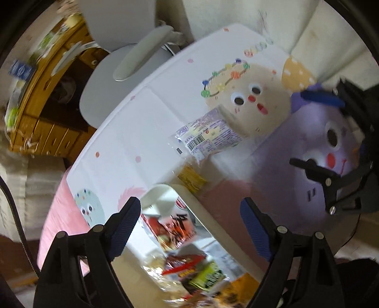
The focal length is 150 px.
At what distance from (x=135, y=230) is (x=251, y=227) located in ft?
0.812

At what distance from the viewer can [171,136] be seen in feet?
0.848

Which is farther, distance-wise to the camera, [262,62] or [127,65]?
[127,65]

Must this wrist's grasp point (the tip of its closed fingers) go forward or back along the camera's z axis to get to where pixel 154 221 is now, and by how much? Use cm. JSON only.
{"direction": "forward", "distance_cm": 7.3}

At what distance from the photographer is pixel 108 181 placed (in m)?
0.277

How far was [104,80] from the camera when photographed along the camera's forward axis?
1.761 ft

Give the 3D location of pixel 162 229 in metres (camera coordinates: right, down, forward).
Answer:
(-0.039, 0.103, 0.196)

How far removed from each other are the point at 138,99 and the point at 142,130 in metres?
0.072

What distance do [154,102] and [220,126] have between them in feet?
0.483

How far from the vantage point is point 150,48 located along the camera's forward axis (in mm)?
273

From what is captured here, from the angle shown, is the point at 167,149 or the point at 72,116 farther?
the point at 72,116

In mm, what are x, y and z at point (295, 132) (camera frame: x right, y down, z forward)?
(201, -53, 219)

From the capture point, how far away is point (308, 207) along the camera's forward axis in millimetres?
203

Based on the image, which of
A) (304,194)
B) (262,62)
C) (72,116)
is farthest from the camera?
(72,116)

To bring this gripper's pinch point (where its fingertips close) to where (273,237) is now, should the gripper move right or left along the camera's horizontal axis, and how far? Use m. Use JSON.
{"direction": "right", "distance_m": 0.048}

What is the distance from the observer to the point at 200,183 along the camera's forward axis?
22.9 centimetres

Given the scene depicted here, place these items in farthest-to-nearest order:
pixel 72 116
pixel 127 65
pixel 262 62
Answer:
pixel 72 116, pixel 127 65, pixel 262 62

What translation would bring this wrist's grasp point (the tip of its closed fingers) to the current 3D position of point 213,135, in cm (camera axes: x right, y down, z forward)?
(3.6, -7.1, 7.9)

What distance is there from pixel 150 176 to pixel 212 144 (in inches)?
5.08

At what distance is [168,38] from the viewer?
33.7 cm

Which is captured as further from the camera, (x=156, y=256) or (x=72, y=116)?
(x=72, y=116)

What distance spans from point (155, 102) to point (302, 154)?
11.96 inches

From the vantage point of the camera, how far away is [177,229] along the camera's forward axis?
0.189 meters

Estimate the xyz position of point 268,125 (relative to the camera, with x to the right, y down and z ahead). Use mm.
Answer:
(143, -63, 229)

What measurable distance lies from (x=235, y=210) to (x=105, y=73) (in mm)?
781

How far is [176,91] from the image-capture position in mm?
263

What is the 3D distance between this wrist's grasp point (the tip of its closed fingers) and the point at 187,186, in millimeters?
103
